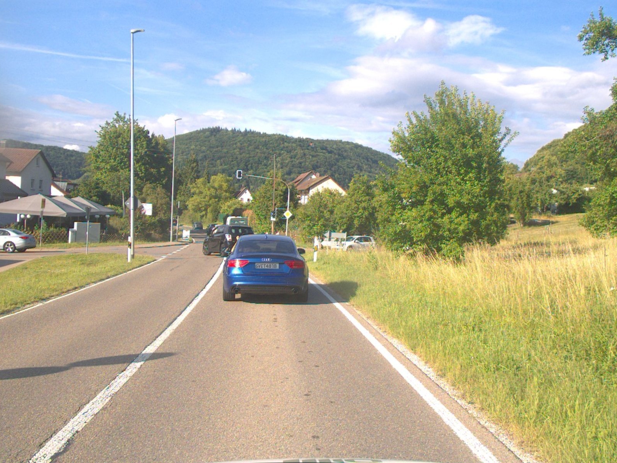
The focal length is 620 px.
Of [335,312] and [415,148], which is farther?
[415,148]

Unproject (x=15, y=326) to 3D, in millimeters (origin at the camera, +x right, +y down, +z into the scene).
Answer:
(-4481, 1380, 9476)

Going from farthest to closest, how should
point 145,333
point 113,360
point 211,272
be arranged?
point 211,272 > point 145,333 > point 113,360

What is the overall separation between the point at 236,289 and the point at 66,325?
3.61 meters

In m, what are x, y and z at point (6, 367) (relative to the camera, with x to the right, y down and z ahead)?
(-3.27, 1.40, 6.70)

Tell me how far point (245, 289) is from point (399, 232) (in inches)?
454

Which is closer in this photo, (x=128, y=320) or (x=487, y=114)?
(x=128, y=320)

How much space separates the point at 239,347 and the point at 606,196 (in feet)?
49.3

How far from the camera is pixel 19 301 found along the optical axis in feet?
40.8

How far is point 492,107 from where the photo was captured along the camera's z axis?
22.9m

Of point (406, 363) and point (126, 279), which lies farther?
point (126, 279)

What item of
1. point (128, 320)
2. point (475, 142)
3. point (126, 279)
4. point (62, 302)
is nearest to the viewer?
point (128, 320)

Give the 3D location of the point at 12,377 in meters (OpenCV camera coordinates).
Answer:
(-3.00, 1.41, 6.29)

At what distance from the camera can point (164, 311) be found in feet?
37.5

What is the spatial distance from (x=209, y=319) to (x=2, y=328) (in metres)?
3.15

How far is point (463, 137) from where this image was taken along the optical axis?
71.7ft

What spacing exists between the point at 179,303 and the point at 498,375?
7.69 m

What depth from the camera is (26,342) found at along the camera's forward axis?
27.1ft

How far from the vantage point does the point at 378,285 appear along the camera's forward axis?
1448 centimetres

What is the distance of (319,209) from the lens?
55.4m

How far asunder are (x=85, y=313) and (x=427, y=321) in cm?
597

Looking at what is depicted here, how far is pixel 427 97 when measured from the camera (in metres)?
23.9

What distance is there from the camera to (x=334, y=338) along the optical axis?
9015 millimetres
